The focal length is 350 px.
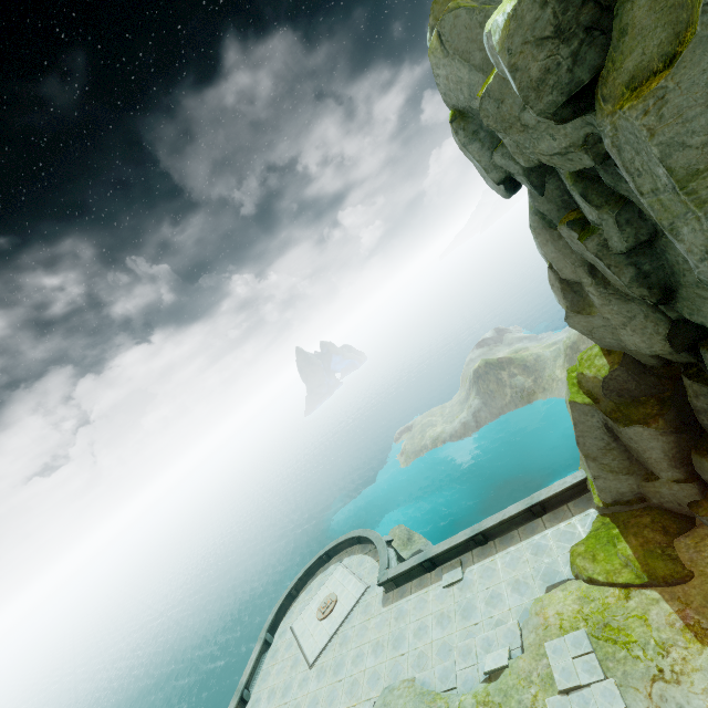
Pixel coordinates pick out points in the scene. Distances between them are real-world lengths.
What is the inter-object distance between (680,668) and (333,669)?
57.3ft

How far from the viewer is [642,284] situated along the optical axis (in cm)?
982

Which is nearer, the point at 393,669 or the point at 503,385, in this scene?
the point at 393,669

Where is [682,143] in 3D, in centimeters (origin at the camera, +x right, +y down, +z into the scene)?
(357, -230, 386)

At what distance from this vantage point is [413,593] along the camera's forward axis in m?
21.2

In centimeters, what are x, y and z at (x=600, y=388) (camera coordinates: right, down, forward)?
(1039, 147, 1495)

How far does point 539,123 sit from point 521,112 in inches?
17.1

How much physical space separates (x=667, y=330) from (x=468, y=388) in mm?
51879

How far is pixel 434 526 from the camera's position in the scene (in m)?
47.5

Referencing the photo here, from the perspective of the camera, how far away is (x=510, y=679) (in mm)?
13406

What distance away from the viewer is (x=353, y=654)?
810 inches

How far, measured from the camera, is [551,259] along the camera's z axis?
1281 cm

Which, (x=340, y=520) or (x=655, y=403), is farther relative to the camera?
(x=340, y=520)

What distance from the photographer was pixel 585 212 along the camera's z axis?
9617mm

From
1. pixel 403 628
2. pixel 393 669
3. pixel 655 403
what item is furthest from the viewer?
pixel 403 628

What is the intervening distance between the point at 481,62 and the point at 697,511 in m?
17.1

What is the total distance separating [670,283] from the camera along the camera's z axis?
377 inches

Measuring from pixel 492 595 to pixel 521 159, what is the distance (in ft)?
62.3

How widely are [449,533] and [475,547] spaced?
2843cm

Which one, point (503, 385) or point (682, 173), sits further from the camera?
point (503, 385)

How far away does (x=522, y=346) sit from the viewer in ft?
210

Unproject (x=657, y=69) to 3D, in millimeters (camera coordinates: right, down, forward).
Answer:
(3445, -3231, 4016)

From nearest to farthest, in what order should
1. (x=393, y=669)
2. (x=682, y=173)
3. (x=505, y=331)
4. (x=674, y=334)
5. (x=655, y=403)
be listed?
1. (x=682, y=173)
2. (x=674, y=334)
3. (x=655, y=403)
4. (x=393, y=669)
5. (x=505, y=331)
